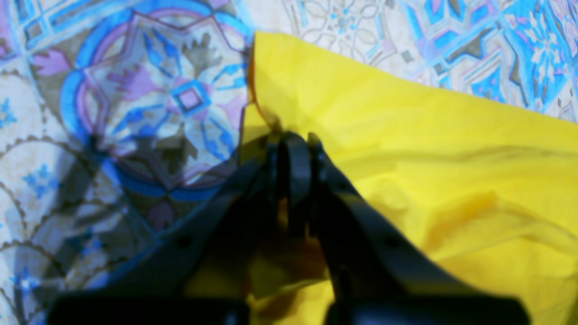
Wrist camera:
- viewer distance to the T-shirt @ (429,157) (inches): 5.7
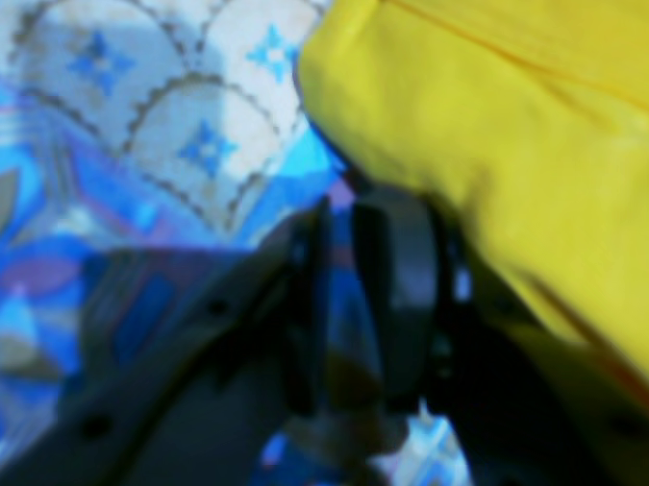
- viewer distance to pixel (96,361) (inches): 4.9
